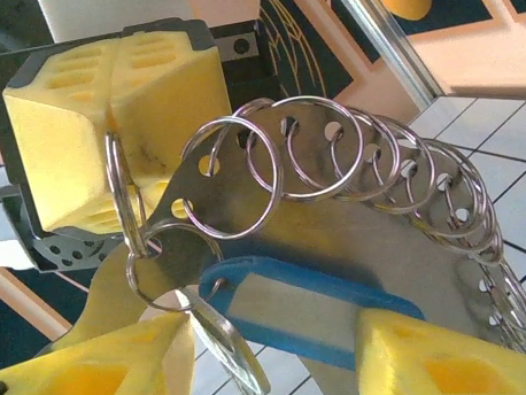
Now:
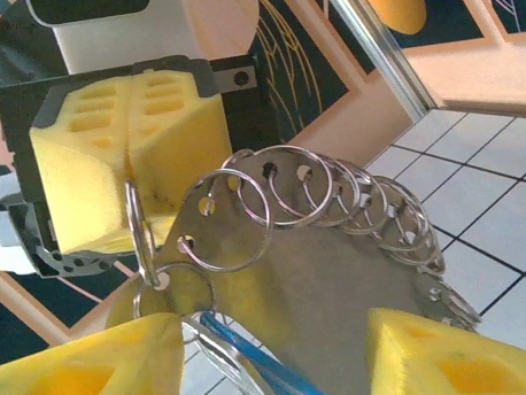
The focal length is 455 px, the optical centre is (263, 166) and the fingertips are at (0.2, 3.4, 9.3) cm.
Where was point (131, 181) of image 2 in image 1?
[113, 133]
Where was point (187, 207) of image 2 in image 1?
[185, 166]
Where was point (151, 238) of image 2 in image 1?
[140, 206]
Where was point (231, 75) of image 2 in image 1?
[230, 42]
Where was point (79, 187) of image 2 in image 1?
[57, 148]
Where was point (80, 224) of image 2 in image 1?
[61, 192]
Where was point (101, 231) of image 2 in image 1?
[83, 197]
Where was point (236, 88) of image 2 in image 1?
[236, 57]
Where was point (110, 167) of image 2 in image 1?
[90, 119]
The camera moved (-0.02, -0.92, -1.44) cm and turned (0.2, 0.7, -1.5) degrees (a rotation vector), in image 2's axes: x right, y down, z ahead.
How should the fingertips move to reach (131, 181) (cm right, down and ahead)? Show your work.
In image 1: (113, 133)
Lens distortion: small
With the camera's turn undone = (113, 133) rotated by (-0.2, -0.7, 1.5) degrees = (108, 130)
Parallax in y = 130 - 181 = -51 px
Pixels from centre = 130 - 166 = -36 px
Depth = (focal length * move down - pixels from centre * move ahead) / parallax = (455 * (-0.92) - (-36) * (-1.44)) / (-51) = (-418.6 - 51.84) / (-51) = -470.44 / (-51) = 9.2 cm
Right of the camera = (x - centre x) * depth / focal length = (131 - 263) * 9.2 / 455 = -2.7 cm
Down from the camera = (y - centre y) * depth / focal length = (181 - 166) * 9.2 / 455 = 0.3 cm
From the fingertips = (right, down, depth) - fingertips = (-2.7, 0.3, 9.2) - (0.2, 3.4, 9.3) = (-2.9, -3.1, -0.1) cm
Between the fingers? no
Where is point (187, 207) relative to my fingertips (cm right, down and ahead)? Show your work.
In image 1: (185, 166)
Lens distortion: small
With the camera's turn undone = (185, 166) rotated by (-0.2, -0.7, 1.5) degrees = (179, 165)
Parallax in y = 165 - 207 = -42 px
Pixels from centre = 165 - 166 = -1 px
Depth = (focal length * move down - pixels from centre * move ahead) / parallax = (455 * (-0.92) - (-1) * (-1.44)) / (-42) = (-418.6 - 1.44) / (-42) = -420.04 / (-42) = 10.0 cm
Right of the camera = (x - centre x) * depth / focal length = (187 - 263) * 10.0 / 455 = -1.7 cm
Down from the camera = (y - centre y) * depth / focal length = (207 - 166) * 10.0 / 455 = 0.9 cm
From the fingertips = (right, down, depth) - fingertips = (-1.7, 0.9, 10.0) - (0.2, 3.4, 9.3) = (-1.9, -2.5, 0.7) cm
Between the fingers? no
